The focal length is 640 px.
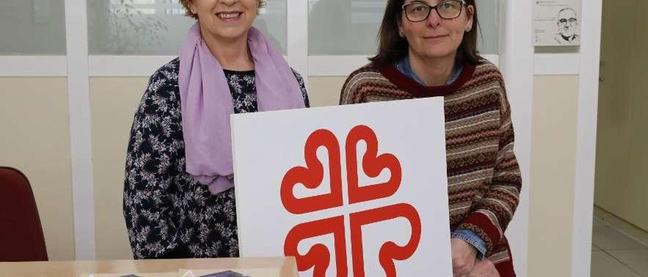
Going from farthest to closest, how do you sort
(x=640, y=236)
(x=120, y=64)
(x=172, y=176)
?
(x=640, y=236) → (x=120, y=64) → (x=172, y=176)

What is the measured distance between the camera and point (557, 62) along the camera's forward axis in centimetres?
267

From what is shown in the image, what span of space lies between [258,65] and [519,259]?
176 centimetres

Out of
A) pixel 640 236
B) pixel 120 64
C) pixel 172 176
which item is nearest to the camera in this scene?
pixel 172 176

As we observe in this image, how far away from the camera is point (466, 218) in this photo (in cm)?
144

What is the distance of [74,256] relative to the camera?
8.18 feet

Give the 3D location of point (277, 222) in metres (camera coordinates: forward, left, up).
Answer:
(1.08, 0.08, -0.14)

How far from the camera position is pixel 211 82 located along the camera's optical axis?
53.0 inches

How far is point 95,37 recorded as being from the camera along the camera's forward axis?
2.43 meters

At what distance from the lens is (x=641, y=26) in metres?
4.43

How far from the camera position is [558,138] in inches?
106

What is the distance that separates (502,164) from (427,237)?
362 mm

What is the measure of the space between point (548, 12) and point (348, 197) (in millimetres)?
1827

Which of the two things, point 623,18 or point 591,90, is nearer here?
point 591,90

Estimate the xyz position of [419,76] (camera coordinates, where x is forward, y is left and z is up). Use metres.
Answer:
(1.48, -0.22, 0.14)

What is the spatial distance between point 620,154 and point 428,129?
402 cm

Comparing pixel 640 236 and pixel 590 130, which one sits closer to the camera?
pixel 590 130

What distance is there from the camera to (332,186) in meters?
1.13

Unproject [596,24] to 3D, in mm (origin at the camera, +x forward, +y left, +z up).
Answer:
(2666, -1127, 473)

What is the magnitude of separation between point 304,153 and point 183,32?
1541 mm

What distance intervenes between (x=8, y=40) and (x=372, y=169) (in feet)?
6.00

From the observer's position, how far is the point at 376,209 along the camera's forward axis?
3.84 feet
